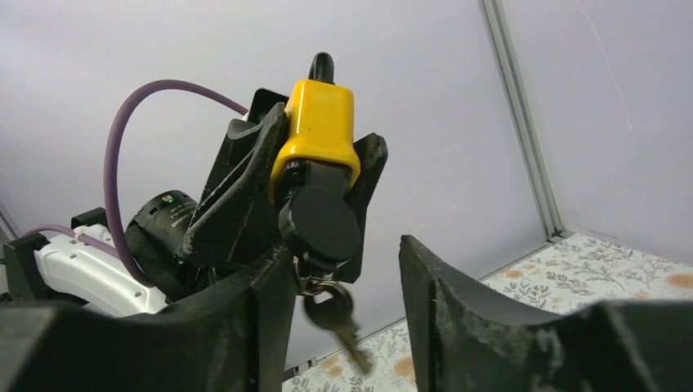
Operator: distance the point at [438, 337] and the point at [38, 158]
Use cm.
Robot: 79.0 cm.
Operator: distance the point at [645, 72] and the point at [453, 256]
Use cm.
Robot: 48.5 cm.
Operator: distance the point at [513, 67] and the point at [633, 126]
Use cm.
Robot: 27.2 cm.
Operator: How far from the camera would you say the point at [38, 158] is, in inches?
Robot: 24.4 in.
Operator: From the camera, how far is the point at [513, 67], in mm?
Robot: 755 mm.
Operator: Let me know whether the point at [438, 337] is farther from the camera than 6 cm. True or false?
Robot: True.
